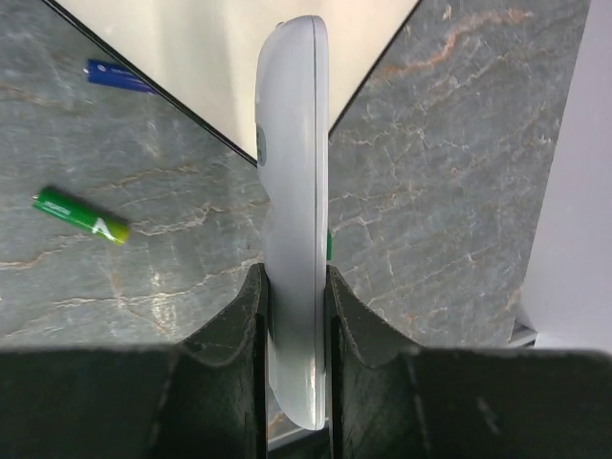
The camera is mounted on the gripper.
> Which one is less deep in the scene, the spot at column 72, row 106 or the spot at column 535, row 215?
spot at column 72, row 106
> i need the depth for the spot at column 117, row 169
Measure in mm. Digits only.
187
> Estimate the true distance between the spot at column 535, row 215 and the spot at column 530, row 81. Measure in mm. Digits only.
142
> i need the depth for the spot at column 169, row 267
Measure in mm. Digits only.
214
